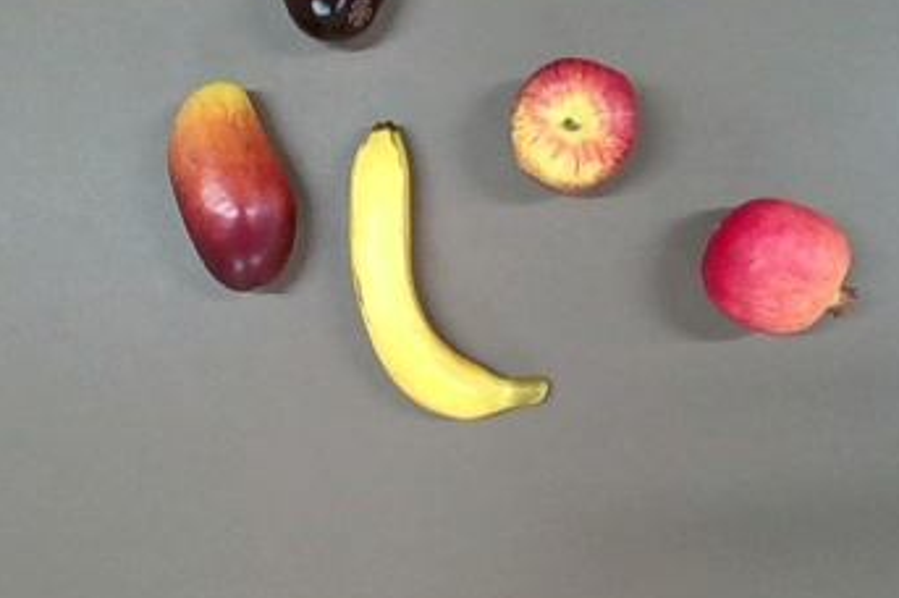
If the image were rotated 180 degrees in its own plane, which side of the pinkish fruit @ (777, 258) would the apple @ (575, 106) be on, left or right? -> right
From the camera's view, the space between the pinkish fruit @ (777, 258) and the banana lies on which side of the pinkish fruit @ (777, 258), right or left? -> left
